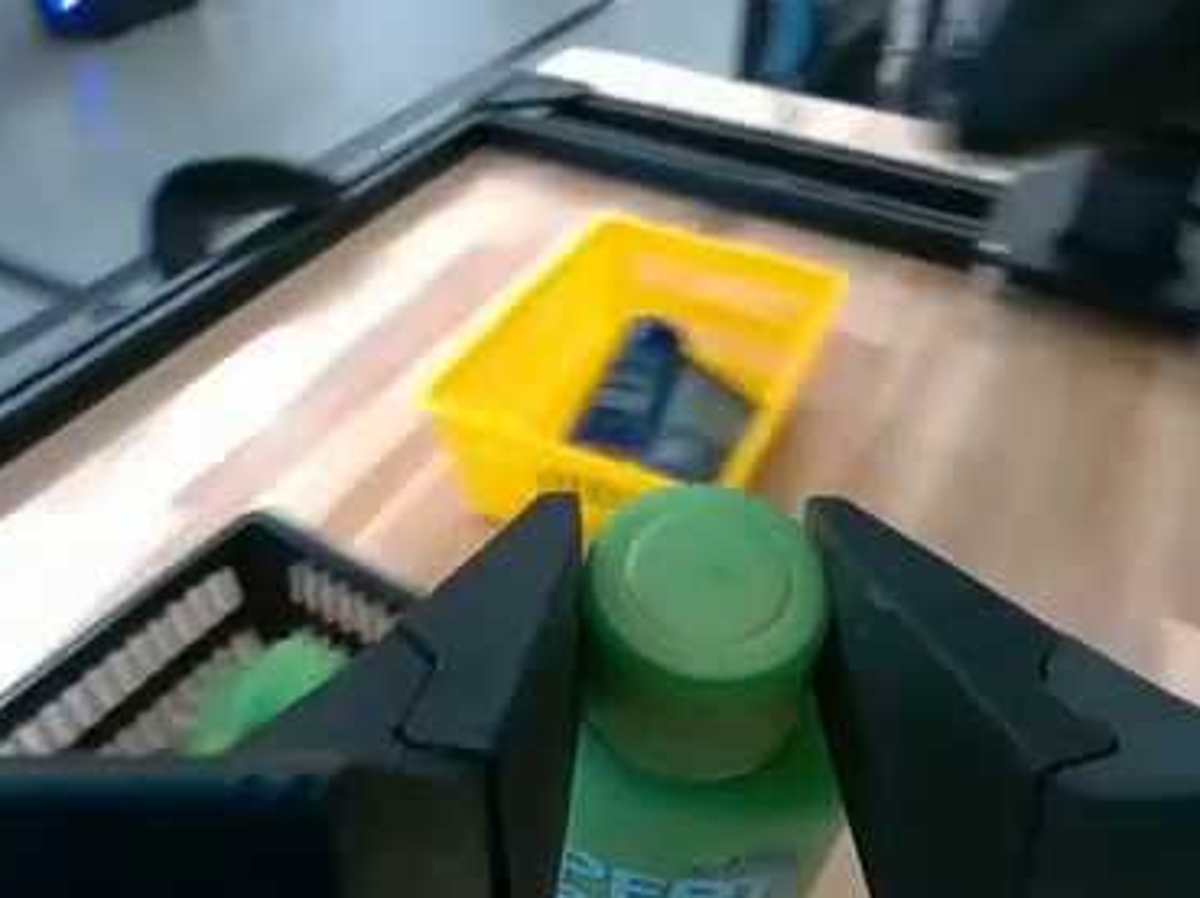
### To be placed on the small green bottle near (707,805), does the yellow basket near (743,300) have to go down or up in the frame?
down

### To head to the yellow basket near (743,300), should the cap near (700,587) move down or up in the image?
up

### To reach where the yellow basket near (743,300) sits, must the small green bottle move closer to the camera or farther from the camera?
farther

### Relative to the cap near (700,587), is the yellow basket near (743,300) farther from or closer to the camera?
farther

